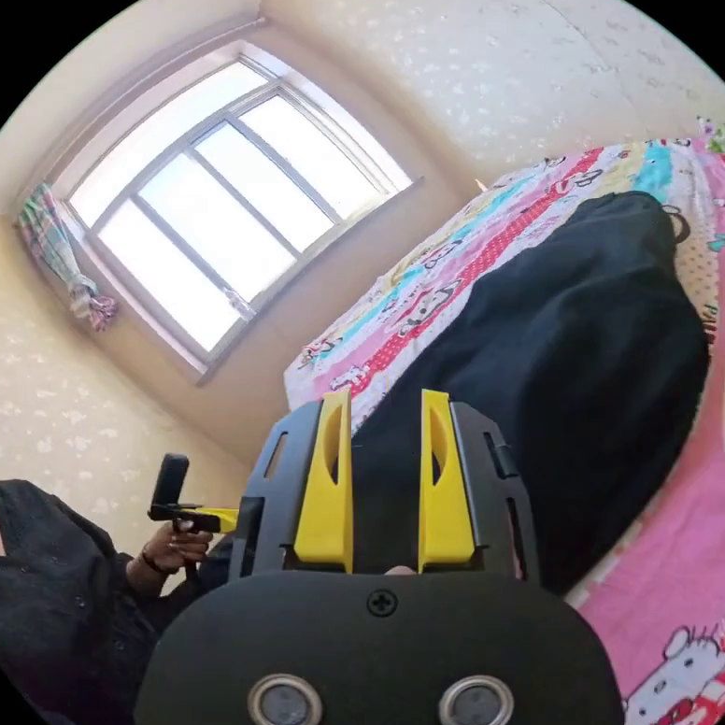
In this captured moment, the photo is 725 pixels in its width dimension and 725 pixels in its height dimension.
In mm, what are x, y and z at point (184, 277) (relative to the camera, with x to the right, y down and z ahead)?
(-1119, -563, 1414)

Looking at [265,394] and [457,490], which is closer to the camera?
[457,490]

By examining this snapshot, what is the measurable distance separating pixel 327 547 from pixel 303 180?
200.4cm

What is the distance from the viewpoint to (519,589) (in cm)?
3.5

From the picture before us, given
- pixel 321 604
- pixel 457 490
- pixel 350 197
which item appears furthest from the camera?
pixel 350 197

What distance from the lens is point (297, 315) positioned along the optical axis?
5.062 feet

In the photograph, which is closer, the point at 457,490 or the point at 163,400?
the point at 457,490

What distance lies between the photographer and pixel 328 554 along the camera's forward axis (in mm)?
54

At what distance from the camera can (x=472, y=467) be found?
0.07 m

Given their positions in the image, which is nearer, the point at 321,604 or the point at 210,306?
the point at 321,604

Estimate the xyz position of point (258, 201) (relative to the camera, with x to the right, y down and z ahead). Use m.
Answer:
(-0.683, -1.064, 1.486)

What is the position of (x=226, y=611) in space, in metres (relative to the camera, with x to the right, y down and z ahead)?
(-0.030, 0.050, 0.034)

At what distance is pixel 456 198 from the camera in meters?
1.61

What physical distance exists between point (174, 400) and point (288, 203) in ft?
4.72

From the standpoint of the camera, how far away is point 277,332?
5.012ft

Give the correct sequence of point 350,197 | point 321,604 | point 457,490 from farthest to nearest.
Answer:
1. point 350,197
2. point 457,490
3. point 321,604

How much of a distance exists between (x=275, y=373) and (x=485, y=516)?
1601mm

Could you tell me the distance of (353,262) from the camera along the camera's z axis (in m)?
1.56

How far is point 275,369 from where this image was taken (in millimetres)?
1554

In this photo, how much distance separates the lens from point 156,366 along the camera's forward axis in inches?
51.37

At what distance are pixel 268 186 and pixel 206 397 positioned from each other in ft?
4.62

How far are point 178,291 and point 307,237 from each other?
0.89 meters

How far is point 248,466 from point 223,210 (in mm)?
1690
